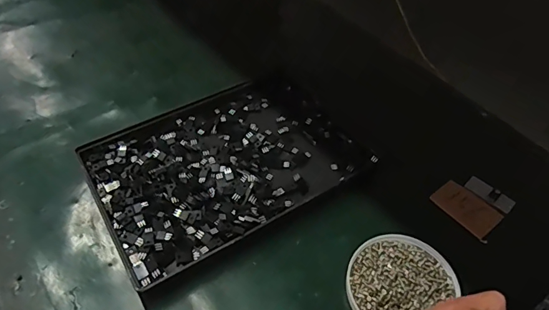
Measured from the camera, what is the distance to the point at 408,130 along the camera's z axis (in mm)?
740

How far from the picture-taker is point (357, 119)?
737mm

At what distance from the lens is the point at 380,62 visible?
712 millimetres

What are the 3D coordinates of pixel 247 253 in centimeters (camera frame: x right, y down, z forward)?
(-2.5, 9.4, 40.1)

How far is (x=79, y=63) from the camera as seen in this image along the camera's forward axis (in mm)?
597

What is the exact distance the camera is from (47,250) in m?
0.409

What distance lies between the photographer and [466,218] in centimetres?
44.5

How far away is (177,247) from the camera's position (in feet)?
1.298

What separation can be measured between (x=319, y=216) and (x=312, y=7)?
448 mm

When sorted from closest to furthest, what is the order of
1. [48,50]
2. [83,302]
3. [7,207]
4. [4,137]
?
[83,302] → [7,207] → [4,137] → [48,50]

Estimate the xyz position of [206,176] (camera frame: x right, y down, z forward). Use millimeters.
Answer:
(-74, 24, 458)

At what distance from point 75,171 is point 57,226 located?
73 millimetres

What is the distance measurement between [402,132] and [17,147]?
584 millimetres

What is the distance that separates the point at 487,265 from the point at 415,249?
0.365 m

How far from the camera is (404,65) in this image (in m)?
0.715

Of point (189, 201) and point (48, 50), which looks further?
point (48, 50)

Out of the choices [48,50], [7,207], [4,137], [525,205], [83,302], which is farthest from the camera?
[525,205]

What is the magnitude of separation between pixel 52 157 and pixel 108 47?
0.188m

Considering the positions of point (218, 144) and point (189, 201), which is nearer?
point (189, 201)

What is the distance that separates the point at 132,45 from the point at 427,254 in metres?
0.471

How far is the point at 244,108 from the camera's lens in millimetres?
534

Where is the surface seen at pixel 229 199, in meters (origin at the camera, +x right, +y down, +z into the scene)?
(-0.046, 0.046, 0.435)

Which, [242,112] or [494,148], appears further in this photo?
[494,148]
